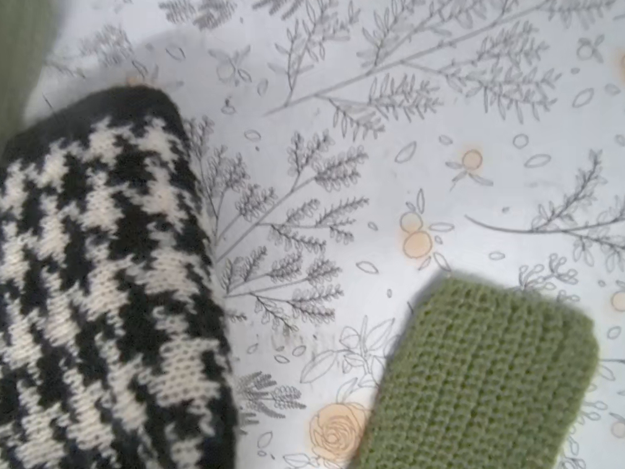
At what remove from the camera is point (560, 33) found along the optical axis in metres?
0.231

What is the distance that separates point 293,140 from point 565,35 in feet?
0.417

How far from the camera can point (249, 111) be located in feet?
0.643

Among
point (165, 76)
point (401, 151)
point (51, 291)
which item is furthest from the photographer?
point (401, 151)

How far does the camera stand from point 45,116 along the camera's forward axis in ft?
0.566

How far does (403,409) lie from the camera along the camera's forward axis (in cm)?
19.9

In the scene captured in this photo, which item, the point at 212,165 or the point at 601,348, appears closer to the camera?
the point at 212,165

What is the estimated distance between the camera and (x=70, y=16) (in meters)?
0.179

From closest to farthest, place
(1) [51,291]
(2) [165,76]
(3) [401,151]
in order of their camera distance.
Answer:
(1) [51,291]
(2) [165,76]
(3) [401,151]

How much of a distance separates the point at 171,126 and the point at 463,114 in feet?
0.439

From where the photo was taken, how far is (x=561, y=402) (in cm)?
21.6

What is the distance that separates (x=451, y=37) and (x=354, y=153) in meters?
0.064

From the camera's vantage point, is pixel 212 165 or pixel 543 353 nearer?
pixel 212 165

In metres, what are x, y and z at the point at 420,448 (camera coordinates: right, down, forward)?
(0.047, 0.091, 0.200)

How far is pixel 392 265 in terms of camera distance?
0.682 feet

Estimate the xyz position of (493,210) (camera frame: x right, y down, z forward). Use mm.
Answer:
(77, -8, 220)

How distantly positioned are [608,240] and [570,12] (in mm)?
96

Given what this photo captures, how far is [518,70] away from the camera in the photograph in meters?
0.226

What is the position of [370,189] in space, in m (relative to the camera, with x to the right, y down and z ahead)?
(0.023, -0.018, 0.207)

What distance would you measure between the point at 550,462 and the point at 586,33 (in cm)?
17.8

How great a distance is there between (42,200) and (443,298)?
6.95 inches

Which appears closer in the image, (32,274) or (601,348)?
(32,274)

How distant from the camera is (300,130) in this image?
0.659 ft
